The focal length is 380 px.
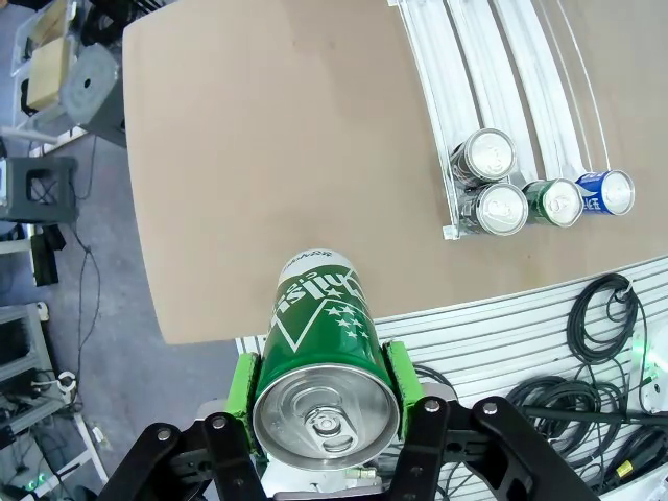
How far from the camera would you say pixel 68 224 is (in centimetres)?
162.4

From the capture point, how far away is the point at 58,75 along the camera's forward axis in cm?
136.3

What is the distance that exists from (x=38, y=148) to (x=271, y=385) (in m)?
2.319

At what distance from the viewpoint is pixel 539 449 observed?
0.081 metres

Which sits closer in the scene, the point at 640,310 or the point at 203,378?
the point at 640,310

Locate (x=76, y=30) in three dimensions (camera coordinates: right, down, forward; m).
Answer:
(-1.406, -1.227, 1.454)

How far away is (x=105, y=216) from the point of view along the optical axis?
1.582 meters

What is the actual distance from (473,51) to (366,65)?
16.1 cm

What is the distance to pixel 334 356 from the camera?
0.119 m

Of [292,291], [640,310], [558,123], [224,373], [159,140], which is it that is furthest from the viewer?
[224,373]

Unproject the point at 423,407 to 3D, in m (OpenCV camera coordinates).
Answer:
(0.026, 0.045, 0.104)

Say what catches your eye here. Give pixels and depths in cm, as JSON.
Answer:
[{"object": "green can", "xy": [318, 360], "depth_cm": 11.7}]

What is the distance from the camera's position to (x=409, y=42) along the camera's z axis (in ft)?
1.609

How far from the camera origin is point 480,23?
46.6cm

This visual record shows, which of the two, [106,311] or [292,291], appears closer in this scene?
[292,291]

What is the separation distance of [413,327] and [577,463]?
0.544m

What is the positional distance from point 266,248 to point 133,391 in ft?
5.271

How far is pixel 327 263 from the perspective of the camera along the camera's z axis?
0.651 ft
